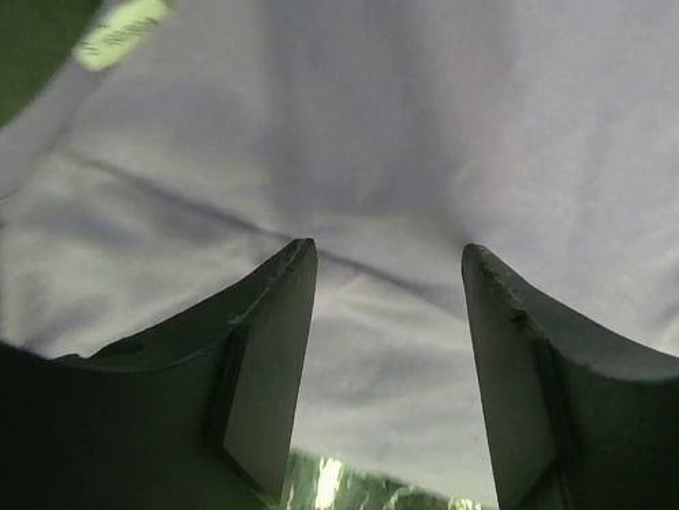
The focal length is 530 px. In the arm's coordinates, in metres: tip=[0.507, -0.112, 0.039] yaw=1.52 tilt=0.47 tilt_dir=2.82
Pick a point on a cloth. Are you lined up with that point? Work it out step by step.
Cloth: at (552, 59)
Spot straight below the gripper: (383, 233)
Gap right in the picture ≈ 0.044 m
Gap up in the picture ≈ 0.052 m
Picture right, in the arm's axes = (cos(yaw), sin(yaw)) = (cos(1.52), sin(1.52)) = (0.051, 0.999)
Picture up, in the arm's axes = (-sin(yaw), cos(yaw)) = (-0.999, 0.051)
Move = gap right * picture right + gap up * picture up = 0.044 * (0.051, 0.999) + 0.052 * (-0.999, 0.051) = (-0.050, 0.047) m
Goal = tip + move = (0.507, -0.112) + (-0.050, 0.047) = (0.457, -0.065) m
Distance to move = sqrt((-0.050)^2 + 0.047^2) = 0.069 m
Lined up (within 0.02 m)? 0.069 >= 0.02, so no
